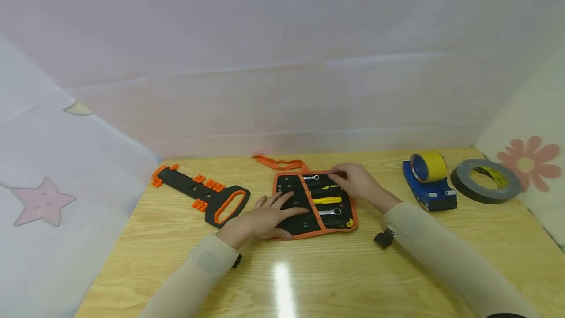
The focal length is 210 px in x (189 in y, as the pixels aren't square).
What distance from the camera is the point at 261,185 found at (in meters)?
0.59

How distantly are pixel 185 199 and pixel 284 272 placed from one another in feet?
1.11

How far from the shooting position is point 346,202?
0.53 meters

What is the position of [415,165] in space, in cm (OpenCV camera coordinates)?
(34.1, 1.9, 56.7)

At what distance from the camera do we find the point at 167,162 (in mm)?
663

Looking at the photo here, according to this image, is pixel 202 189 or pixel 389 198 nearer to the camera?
pixel 389 198

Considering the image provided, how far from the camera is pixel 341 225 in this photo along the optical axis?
474mm

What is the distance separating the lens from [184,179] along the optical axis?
0.61 metres

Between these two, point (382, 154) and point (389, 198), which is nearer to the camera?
point (389, 198)

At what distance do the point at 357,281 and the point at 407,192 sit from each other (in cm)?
28.1

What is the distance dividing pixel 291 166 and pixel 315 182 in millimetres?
89

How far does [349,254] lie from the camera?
0.45 metres

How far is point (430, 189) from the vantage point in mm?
539

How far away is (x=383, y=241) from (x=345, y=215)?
0.329ft

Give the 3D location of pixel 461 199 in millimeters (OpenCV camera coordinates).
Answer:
(423, 111, 516)

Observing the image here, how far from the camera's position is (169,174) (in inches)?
24.65

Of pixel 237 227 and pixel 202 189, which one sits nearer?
pixel 237 227

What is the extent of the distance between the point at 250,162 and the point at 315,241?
12.35 inches

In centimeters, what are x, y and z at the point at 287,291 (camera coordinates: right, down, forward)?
(-0.2, 29.1, 41.7)

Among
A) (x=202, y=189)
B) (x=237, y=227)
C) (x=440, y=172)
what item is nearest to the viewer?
(x=237, y=227)

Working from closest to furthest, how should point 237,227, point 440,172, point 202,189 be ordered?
point 237,227, point 440,172, point 202,189

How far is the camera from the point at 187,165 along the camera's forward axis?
0.66 meters

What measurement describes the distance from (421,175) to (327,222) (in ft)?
0.95
